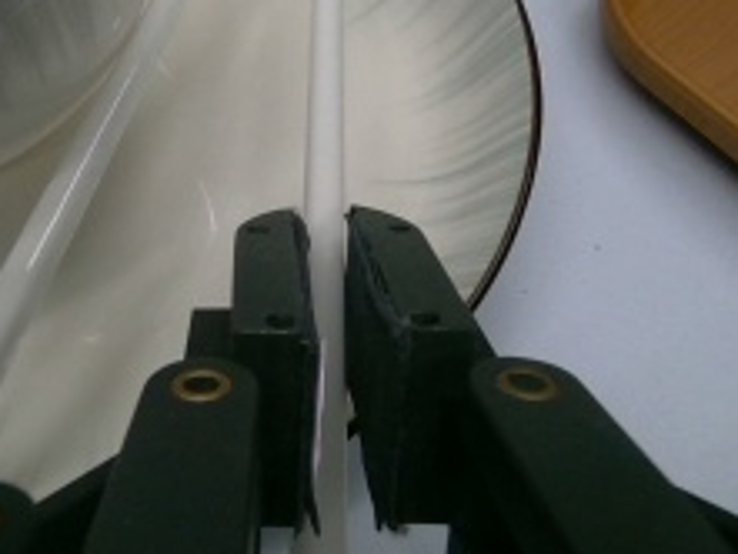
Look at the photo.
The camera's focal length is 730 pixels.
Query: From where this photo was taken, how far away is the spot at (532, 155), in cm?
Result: 12.5 cm
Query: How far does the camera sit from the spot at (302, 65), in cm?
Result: 16.1 cm
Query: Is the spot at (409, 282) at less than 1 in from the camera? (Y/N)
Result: N
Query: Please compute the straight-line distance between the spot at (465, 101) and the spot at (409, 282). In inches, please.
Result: 2.7 in
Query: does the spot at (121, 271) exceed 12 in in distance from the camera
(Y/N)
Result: N
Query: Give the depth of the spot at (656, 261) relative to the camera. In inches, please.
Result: 6.1 in
